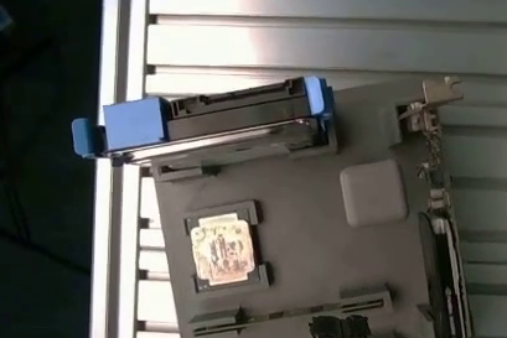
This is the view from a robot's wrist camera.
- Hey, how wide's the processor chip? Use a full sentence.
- Width-wise, the processor chip comes in at 4.2cm.
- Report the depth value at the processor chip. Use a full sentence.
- The processor chip has a depth from the camera of 35.2cm.
